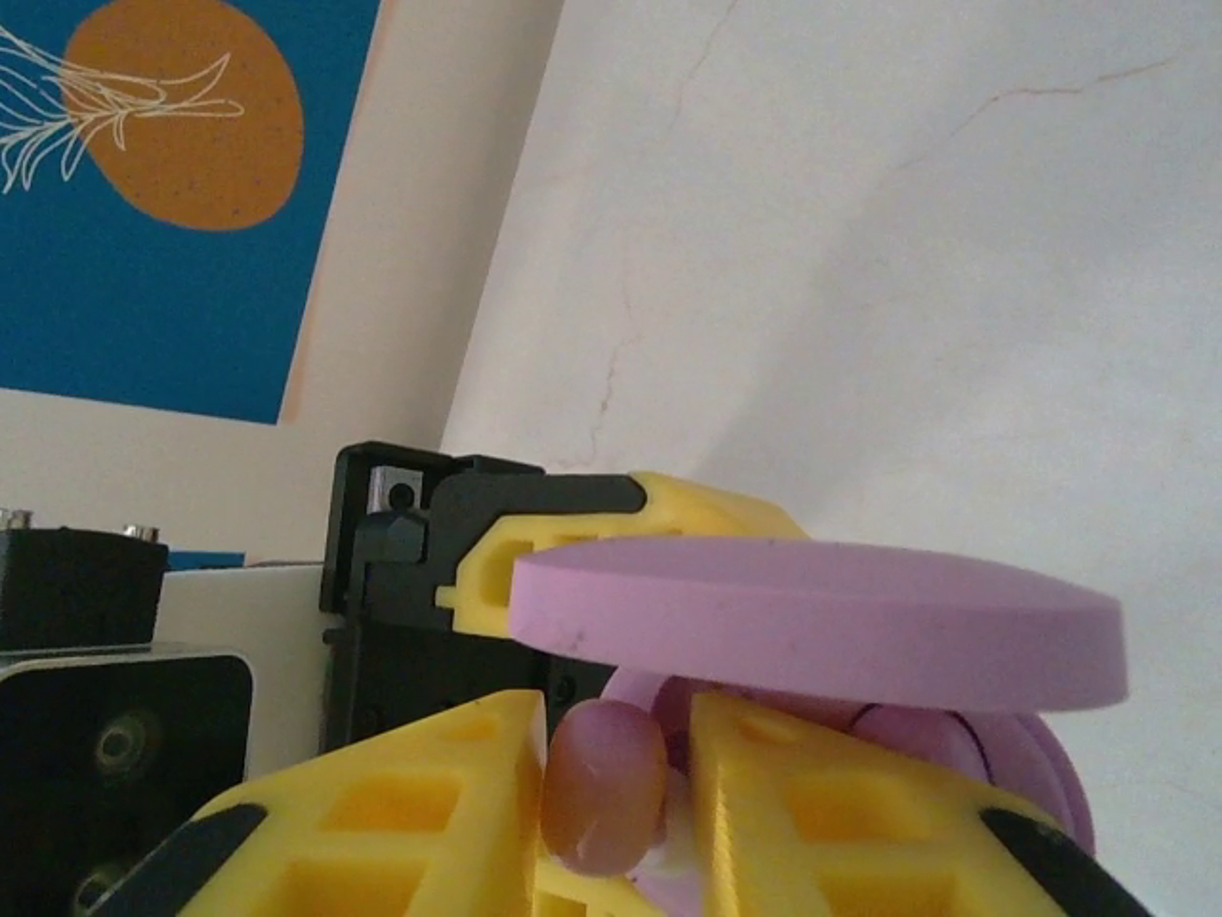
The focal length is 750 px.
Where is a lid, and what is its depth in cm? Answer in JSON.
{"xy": [823, 621], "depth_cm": 5.7}
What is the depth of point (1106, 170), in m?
0.325
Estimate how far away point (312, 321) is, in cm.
64.4
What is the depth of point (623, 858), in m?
0.084
